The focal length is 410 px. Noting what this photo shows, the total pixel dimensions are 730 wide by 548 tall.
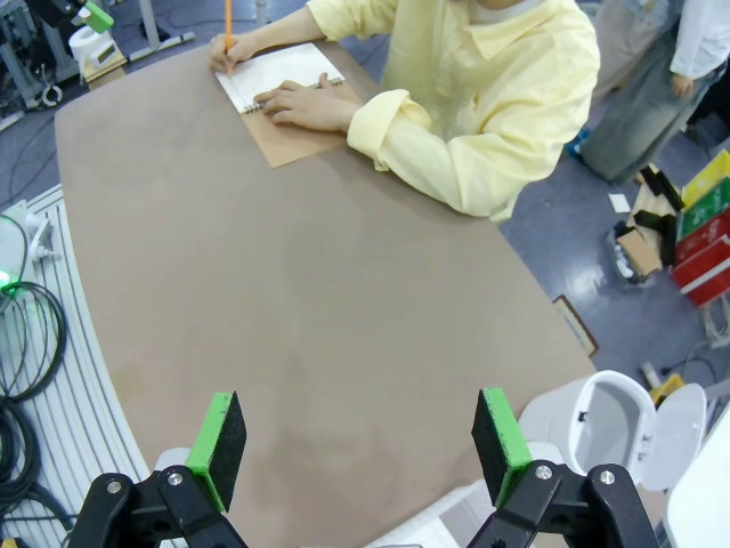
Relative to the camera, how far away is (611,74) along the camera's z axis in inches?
56.68

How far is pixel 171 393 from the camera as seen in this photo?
0.46 meters

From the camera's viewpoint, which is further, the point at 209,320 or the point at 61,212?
the point at 61,212

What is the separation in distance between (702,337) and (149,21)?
11.337 feet

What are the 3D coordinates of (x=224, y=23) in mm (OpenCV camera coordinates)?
(-866, -1593, 2068)

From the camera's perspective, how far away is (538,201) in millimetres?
1862

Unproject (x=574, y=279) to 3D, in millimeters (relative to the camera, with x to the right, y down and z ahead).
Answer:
(936, -27, 1707)

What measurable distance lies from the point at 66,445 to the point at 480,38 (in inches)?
36.94

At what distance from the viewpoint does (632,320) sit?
1669mm

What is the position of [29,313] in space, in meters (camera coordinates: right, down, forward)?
(-0.624, 0.052, 0.584)

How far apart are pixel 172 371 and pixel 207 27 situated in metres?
2.40

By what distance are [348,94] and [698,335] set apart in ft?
7.09

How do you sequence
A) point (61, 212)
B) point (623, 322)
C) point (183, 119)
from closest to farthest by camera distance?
point (183, 119), point (61, 212), point (623, 322)

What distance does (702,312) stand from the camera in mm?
1762

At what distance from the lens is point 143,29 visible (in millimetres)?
1987

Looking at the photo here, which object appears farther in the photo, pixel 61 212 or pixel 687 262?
pixel 687 262

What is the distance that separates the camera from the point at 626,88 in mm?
1499

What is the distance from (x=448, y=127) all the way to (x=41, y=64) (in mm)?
2251

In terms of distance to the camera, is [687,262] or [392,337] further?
[687,262]

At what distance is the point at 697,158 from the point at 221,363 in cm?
354.0

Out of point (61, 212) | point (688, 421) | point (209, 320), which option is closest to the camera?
point (688, 421)

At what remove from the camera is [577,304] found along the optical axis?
166.1 centimetres

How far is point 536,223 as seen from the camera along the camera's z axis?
5.909 feet
